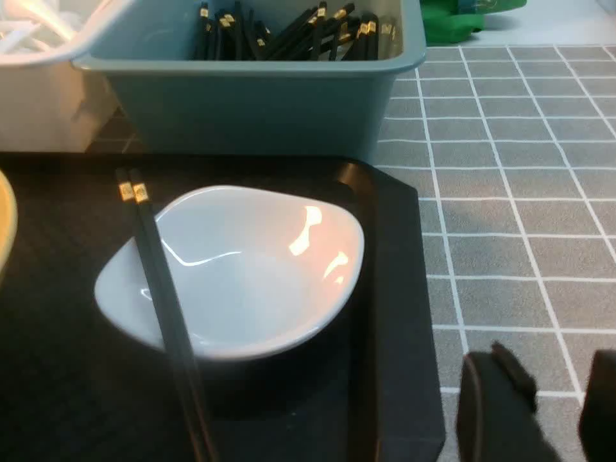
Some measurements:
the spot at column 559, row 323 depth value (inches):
11.6
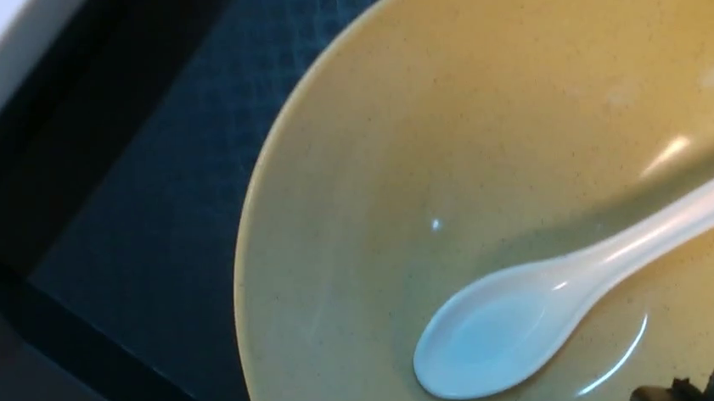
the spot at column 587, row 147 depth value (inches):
10.8
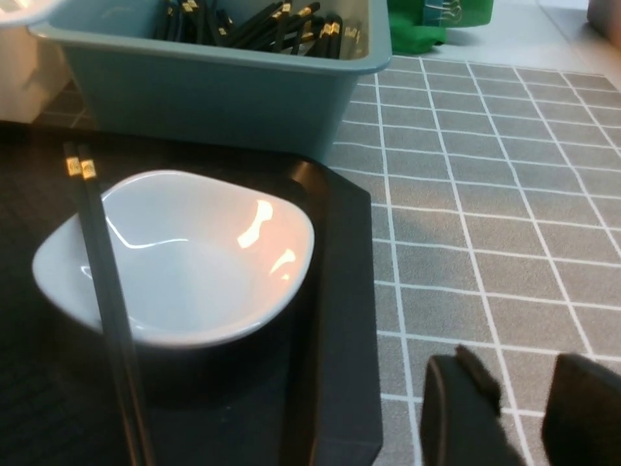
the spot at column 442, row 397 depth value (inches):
3.7
